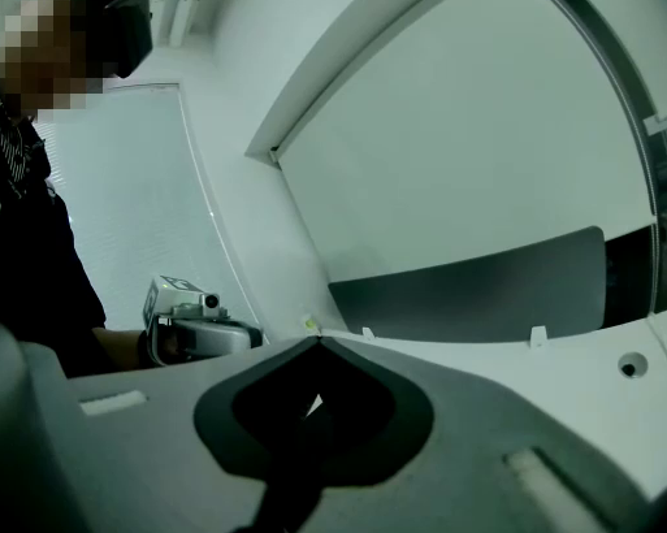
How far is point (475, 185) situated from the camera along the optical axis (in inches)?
16.82

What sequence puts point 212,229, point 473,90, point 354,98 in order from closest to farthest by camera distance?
point 473,90
point 354,98
point 212,229

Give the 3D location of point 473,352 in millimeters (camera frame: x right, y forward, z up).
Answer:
(350, 423, -224)

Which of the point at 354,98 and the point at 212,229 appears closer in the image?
the point at 354,98

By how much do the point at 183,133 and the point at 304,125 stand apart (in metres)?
0.544

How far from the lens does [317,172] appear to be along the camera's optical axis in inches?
30.43

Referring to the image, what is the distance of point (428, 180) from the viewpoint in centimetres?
50.7

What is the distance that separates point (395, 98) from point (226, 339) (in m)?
0.694

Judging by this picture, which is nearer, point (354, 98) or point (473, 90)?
point (473, 90)

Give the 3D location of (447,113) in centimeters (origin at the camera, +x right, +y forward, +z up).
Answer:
(30.9, 38.7, 39.4)

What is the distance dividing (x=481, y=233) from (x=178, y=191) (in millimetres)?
1053

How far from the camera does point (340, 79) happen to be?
52.0 centimetres

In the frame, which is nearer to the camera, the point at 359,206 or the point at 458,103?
the point at 458,103

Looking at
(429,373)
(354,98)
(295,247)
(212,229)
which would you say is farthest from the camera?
(295,247)

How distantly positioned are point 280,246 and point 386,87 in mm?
787

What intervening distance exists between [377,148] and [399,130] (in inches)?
3.72

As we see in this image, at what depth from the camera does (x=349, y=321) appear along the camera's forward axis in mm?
788

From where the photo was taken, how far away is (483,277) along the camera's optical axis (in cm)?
37.2

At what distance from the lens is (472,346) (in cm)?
44.2

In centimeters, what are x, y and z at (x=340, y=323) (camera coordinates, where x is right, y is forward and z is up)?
(3.4, 101.8, -29.6)

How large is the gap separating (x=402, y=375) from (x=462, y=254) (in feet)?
1.899

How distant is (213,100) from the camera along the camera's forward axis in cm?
69.6

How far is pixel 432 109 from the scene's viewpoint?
1.331 feet
